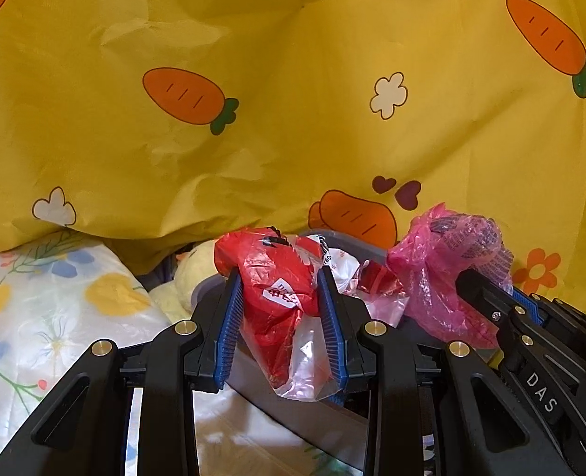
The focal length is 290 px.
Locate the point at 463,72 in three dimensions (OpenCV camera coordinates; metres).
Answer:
(0.230, -0.209, 0.276)

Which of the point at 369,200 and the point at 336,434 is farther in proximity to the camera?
the point at 369,200

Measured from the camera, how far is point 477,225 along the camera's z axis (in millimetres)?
129

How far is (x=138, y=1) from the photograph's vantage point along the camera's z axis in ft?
0.77

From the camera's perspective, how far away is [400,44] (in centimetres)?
31.1

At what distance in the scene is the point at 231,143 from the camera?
46.0cm

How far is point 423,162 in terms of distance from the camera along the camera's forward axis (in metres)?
0.36

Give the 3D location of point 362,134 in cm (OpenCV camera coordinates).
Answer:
(10.5, -15.1, 39.2)

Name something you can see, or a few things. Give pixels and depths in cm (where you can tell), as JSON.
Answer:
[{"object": "floral sheet", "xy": [38, 310]}, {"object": "yellow carrot-print cloth", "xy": [285, 96], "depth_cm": 43.8}]

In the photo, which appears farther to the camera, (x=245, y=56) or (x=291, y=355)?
(x=245, y=56)

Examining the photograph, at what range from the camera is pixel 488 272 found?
13.0cm

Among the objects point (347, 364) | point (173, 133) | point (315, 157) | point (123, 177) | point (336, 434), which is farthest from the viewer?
point (315, 157)

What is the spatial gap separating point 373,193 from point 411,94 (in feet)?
0.53

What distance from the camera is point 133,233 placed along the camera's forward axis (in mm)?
388

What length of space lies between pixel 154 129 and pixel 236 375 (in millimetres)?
350

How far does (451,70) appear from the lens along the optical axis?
0.933 ft

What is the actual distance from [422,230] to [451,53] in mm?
294

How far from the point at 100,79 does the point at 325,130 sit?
1.155 feet
